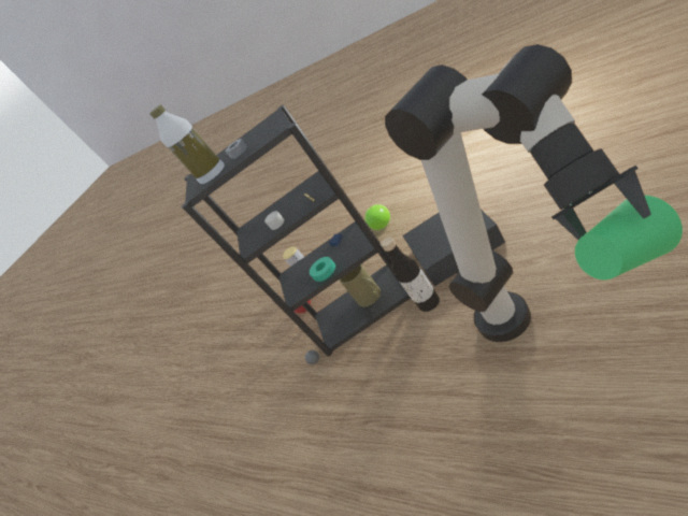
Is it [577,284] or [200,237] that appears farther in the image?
[200,237]

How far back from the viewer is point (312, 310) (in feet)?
4.606

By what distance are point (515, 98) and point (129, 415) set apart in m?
1.575

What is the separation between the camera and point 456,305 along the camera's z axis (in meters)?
1.163

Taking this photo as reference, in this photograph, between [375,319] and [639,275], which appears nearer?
[639,275]

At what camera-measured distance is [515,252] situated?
1.179m

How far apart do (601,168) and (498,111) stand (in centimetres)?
14.9

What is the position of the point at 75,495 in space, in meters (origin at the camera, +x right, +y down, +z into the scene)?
(-0.832, 0.735, 1.472)

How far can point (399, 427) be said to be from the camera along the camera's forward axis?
101.4 cm

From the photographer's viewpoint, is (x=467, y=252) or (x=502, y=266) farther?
(x=502, y=266)

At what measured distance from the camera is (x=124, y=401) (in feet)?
5.579

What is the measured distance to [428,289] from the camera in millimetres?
1166

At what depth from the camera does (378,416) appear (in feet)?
3.482

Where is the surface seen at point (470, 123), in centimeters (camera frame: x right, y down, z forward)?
(17.3, -18.5, 65.1)

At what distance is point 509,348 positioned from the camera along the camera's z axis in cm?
100.1

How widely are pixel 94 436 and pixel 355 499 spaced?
3.723 feet

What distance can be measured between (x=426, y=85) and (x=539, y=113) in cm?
15.2
